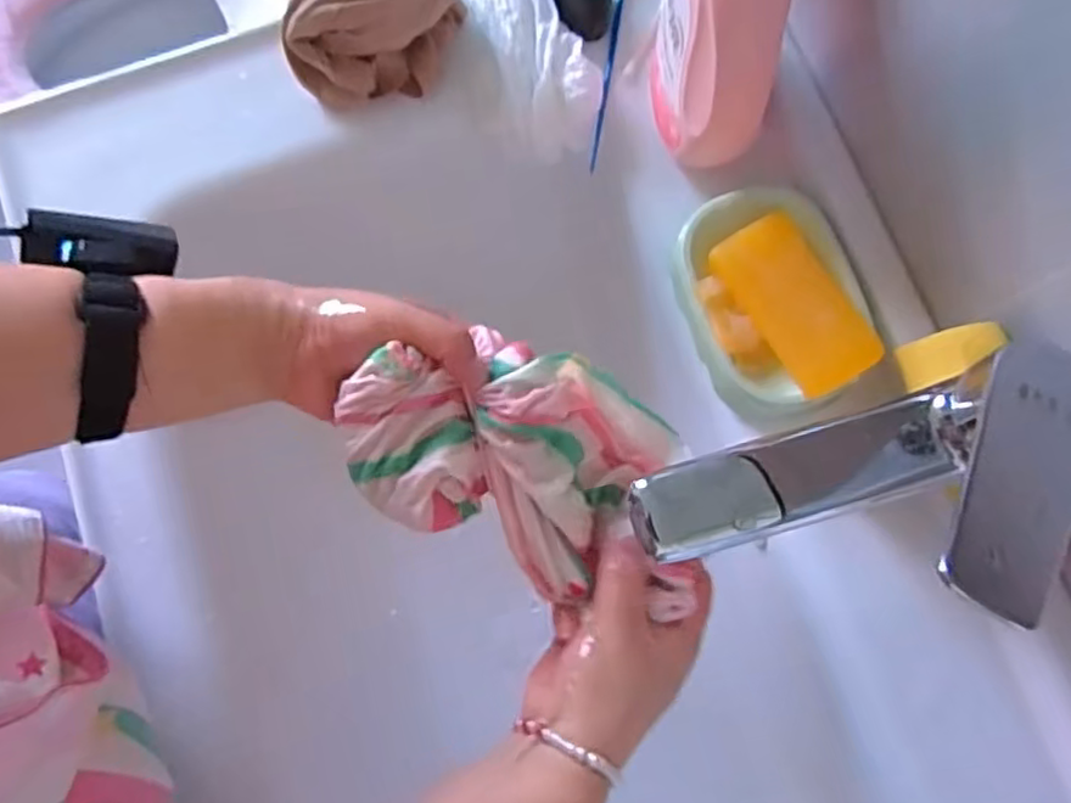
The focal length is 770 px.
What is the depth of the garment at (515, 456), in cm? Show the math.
Edges: (351, 375), (618, 517)
True size ≈ 16.0 cm
Size in the image = √((618 - 351)² + (517 - 375)²) = 302 px
Distance = focal length × true size / size in the image = 770 × 16.0 / 302 = 40.8 cm
